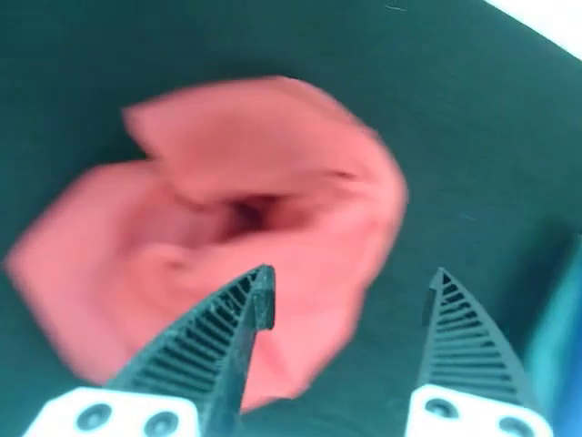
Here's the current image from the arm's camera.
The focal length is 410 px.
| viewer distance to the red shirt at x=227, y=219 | 25 centimeters |
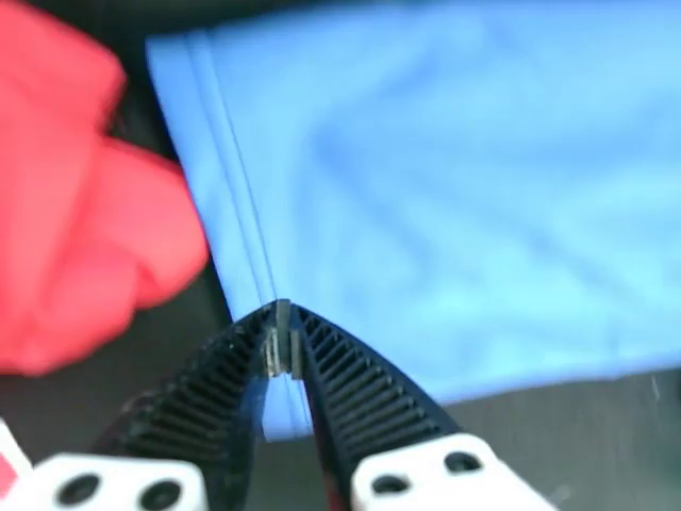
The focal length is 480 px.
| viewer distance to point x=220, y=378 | 10 centimeters |
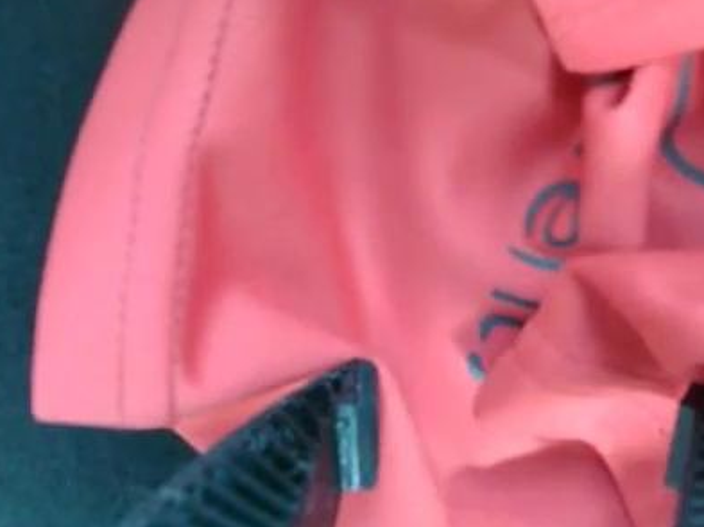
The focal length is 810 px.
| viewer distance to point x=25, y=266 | 17 centimeters |
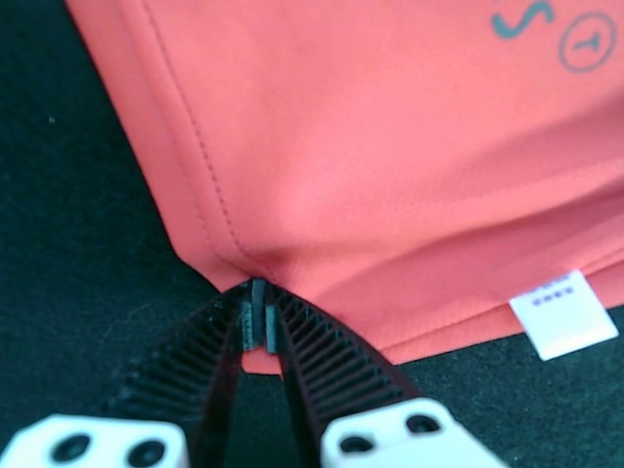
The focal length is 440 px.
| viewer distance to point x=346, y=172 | 12 centimeters |
